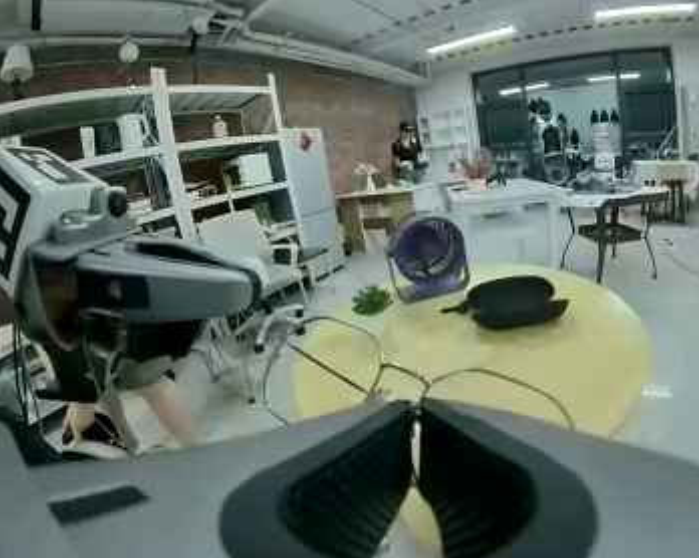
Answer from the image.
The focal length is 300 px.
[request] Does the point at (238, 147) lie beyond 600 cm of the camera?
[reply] No.
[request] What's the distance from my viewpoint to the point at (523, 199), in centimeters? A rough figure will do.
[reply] 135 cm.
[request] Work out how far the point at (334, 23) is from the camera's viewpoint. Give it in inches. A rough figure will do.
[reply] 116 in.
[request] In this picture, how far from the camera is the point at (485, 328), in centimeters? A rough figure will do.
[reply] 48 cm.
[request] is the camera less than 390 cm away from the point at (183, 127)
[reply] Yes.
